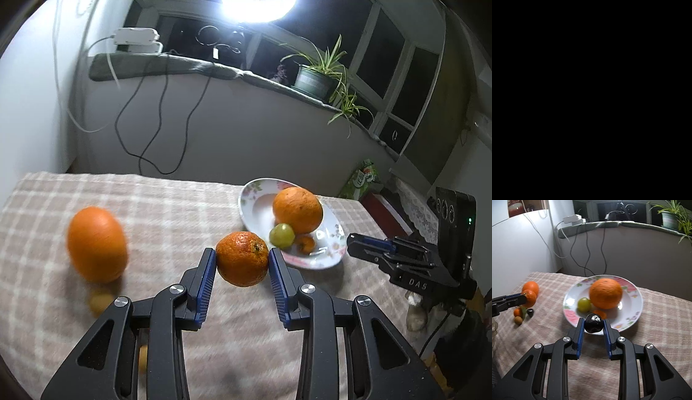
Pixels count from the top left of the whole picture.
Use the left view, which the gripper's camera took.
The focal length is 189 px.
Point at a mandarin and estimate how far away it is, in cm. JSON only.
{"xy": [242, 259], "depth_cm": 10.8}
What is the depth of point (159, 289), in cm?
15.9
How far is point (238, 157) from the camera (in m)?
0.626
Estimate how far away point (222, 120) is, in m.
0.520
